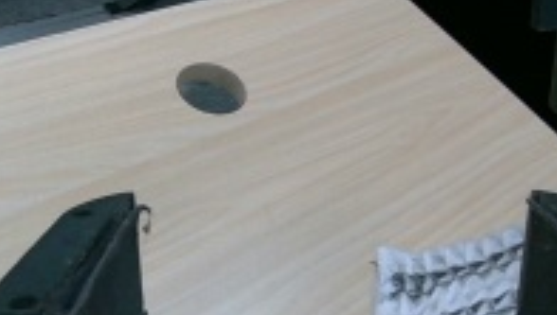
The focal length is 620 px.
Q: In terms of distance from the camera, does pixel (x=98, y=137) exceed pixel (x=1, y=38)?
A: No.
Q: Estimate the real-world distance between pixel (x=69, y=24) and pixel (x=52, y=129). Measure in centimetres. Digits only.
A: 104.7
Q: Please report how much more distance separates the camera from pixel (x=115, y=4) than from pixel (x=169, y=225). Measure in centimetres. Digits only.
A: 106.1
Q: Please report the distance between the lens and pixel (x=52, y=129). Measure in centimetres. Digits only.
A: 37.0
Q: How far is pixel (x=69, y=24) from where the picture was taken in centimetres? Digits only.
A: 133.4
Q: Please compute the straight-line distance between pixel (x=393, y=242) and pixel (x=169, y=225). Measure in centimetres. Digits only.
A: 14.3
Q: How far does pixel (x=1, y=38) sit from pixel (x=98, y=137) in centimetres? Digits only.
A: 100.6
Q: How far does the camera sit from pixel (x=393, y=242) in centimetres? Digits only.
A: 39.3
